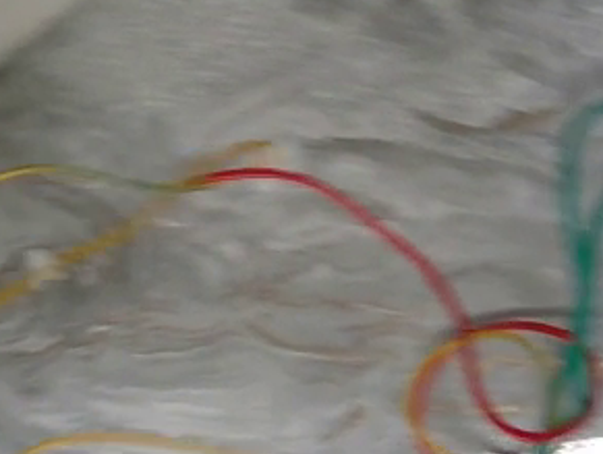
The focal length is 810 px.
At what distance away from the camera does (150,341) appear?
323 millimetres

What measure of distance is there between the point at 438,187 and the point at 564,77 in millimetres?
48

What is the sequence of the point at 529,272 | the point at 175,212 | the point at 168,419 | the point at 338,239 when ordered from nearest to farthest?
the point at 529,272
the point at 338,239
the point at 175,212
the point at 168,419

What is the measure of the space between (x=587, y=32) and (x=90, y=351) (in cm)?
23.7

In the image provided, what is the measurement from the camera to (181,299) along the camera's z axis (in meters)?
0.307

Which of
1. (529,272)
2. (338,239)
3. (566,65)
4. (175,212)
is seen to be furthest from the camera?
(175,212)

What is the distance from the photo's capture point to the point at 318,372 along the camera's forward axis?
28.3 cm

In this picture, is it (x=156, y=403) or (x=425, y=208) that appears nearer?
(x=425, y=208)

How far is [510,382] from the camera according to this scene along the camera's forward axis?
0.247m

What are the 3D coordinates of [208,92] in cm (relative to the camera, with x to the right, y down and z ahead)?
(-3.2, -4.6, 27.2)

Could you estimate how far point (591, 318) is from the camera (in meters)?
0.228

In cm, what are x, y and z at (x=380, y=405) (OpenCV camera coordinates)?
(2.6, 6.0, 27.4)

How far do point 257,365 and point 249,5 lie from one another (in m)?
0.128

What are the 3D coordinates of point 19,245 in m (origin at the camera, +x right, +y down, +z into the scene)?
(-0.123, 0.008, 0.348)

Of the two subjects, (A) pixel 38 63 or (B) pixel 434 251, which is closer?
(B) pixel 434 251

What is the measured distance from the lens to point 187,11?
0.876ft

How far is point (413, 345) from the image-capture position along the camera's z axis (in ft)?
0.855

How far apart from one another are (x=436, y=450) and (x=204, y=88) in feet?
0.470

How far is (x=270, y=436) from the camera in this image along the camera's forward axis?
30.4 centimetres

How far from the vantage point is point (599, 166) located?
0.215 meters

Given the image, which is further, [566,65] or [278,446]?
[278,446]

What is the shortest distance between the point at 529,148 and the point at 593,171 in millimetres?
18

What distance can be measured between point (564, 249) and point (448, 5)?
0.075 m
